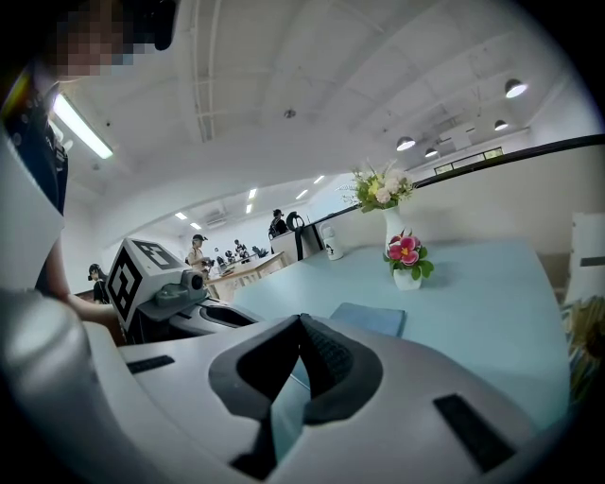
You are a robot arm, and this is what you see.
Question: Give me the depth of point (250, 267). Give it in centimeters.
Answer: 173 cm or so.

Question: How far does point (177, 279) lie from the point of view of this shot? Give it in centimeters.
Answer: Looks like 13 cm.

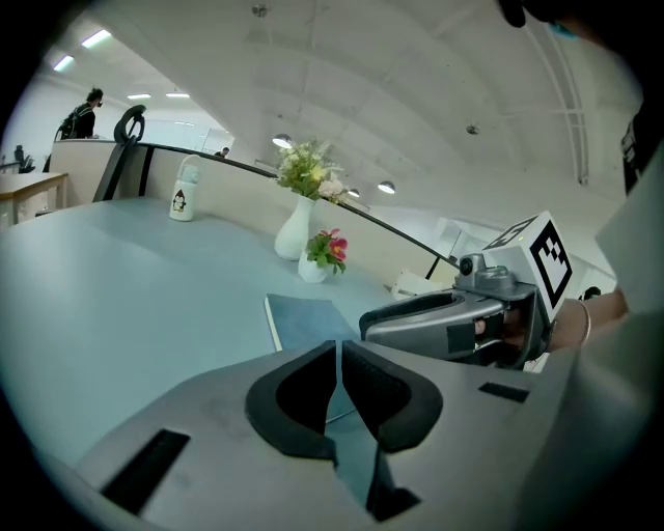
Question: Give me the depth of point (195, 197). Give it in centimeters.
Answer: 40 cm or so.

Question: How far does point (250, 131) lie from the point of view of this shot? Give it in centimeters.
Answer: Looks like 324 cm.

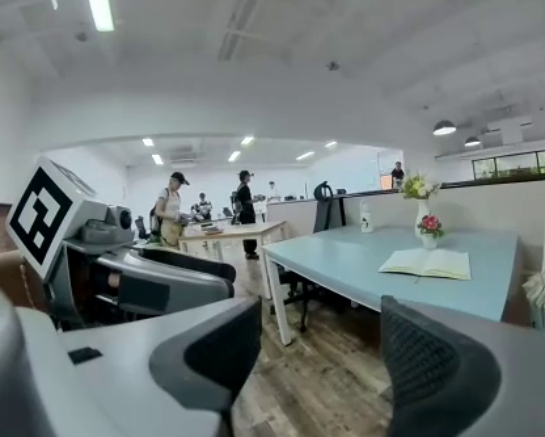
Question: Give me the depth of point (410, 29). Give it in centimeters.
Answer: 180 cm or so.

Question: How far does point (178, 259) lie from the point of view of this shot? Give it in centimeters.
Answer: Looks like 20 cm.

